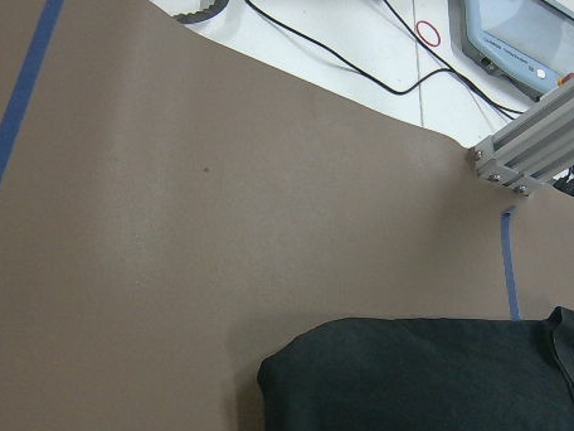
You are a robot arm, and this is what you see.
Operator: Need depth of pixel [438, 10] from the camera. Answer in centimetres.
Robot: Pixel [438, 10] sits about 84.1 cm away.
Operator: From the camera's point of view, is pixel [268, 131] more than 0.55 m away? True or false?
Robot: false
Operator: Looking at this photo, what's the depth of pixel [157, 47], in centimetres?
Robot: Maybe 42.1 cm.
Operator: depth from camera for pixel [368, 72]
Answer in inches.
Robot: Looks like 27.7 in.
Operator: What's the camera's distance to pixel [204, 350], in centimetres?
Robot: Approximately 34.0 cm.
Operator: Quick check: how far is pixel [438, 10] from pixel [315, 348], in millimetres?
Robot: Around 640 mm.
